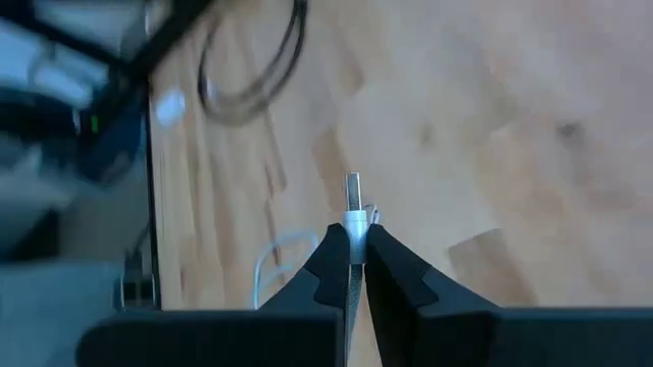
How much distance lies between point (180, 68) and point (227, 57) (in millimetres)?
140

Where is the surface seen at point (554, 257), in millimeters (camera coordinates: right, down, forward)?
(151, 49, 218)

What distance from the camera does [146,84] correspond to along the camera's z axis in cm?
66.2

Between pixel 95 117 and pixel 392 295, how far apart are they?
0.89m

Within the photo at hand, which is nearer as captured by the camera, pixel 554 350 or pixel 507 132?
pixel 554 350

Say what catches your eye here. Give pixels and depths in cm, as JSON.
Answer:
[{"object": "USB plug", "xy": [354, 208], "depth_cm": 10.7}]

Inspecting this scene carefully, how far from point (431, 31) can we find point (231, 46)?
0.32 m

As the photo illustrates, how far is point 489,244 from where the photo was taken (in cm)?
24.2

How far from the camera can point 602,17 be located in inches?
9.03

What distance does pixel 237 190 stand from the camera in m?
0.42

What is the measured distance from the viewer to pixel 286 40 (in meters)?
0.43

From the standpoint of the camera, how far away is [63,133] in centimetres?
73.1

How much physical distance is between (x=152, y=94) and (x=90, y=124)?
0.796ft

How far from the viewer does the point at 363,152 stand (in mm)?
323

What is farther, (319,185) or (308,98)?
(308,98)

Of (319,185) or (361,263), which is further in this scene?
(319,185)

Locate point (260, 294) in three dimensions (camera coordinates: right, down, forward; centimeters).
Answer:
(-7.3, 12.2, 36.5)

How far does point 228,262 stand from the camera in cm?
40.7
